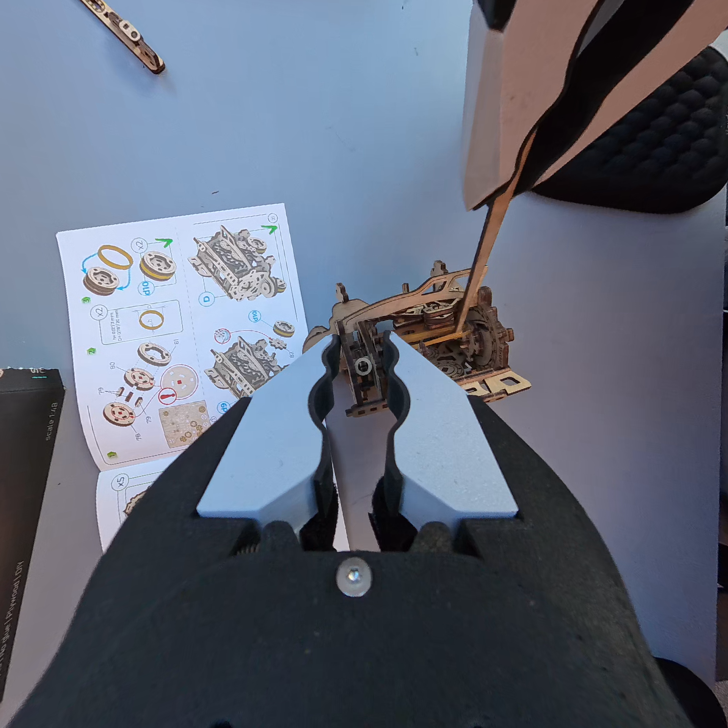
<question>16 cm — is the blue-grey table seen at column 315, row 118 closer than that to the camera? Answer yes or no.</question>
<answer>no</answer>
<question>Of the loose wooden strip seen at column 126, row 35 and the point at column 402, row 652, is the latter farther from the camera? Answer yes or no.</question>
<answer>no</answer>
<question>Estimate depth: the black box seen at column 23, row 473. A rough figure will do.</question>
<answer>~17 cm</answer>
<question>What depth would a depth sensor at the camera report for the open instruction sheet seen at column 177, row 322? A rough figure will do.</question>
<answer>~20 cm</answer>
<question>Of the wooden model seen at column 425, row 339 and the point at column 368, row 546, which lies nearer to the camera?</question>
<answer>the wooden model seen at column 425, row 339</answer>
